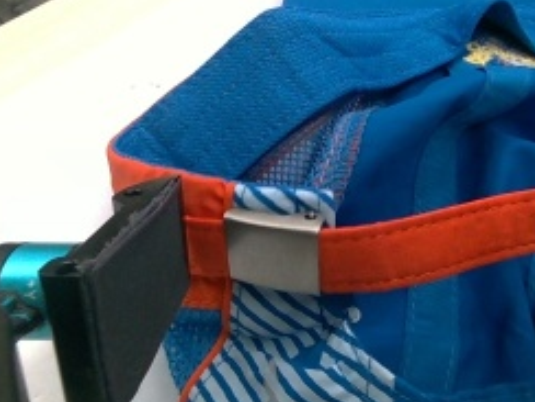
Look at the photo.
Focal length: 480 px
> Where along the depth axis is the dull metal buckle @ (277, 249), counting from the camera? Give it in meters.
The dull metal buckle @ (277, 249) has a depth from the camera of 0.095 m.
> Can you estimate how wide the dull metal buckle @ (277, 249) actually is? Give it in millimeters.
The estimated width of the dull metal buckle @ (277, 249) is 18 mm.
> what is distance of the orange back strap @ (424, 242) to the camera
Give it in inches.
The distance from the camera to the orange back strap @ (424, 242) is 3.8 in.
